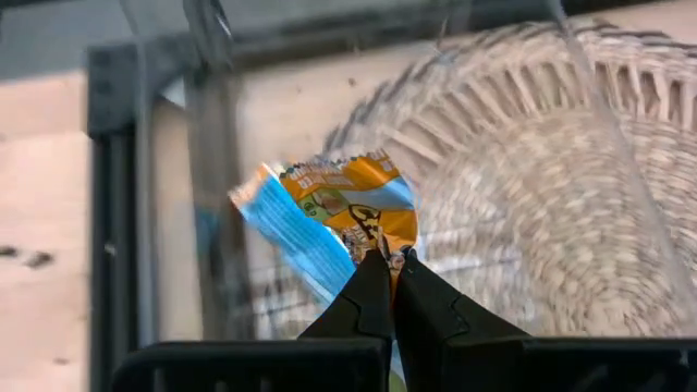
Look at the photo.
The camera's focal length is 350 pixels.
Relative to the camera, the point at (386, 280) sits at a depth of 8.2 centimeters.
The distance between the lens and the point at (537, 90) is 23.0 centimeters.
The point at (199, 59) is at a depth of 21.6 centimeters.
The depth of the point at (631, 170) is 21.1 centimeters.
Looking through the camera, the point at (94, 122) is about 21.2 centimeters away.
